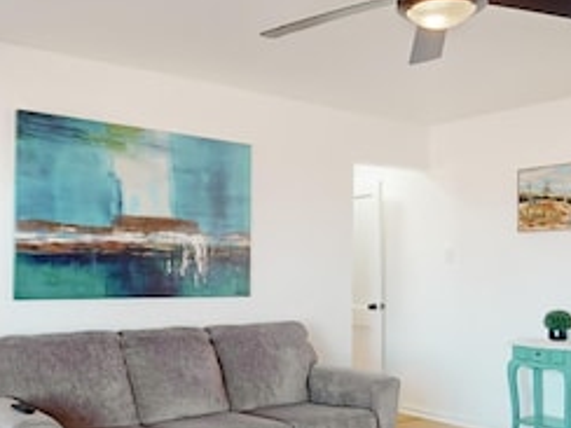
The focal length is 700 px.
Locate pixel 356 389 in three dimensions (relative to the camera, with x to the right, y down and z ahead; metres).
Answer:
(0.41, 1.04, 4.11)

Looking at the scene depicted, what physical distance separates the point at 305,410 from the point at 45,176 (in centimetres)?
197

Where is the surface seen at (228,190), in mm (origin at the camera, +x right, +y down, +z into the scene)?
(-385, -143, 4598)

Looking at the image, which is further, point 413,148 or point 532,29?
point 413,148

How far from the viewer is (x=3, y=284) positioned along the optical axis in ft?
11.9

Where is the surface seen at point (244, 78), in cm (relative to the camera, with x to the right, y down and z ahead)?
(-27, -84, 448)

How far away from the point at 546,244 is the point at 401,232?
1327 mm

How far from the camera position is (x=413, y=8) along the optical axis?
2.45 m

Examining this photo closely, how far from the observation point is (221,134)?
4.61m

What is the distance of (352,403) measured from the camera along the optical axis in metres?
4.12

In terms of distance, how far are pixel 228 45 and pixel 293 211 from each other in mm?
1490

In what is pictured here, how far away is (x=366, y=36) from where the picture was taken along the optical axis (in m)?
3.73

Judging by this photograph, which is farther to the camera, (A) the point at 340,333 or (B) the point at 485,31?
(A) the point at 340,333

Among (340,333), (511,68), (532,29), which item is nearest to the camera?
(532,29)

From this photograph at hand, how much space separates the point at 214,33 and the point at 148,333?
1.68 m

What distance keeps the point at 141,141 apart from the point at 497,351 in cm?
313

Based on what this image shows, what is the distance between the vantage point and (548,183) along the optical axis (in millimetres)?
5194

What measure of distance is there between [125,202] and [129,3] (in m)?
1.25

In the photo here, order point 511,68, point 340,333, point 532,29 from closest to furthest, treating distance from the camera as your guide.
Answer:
point 532,29
point 511,68
point 340,333

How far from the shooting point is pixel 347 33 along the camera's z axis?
12.1ft

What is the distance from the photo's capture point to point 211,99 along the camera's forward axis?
460cm

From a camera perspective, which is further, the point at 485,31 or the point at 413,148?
the point at 413,148

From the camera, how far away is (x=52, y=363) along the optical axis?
3.45 metres
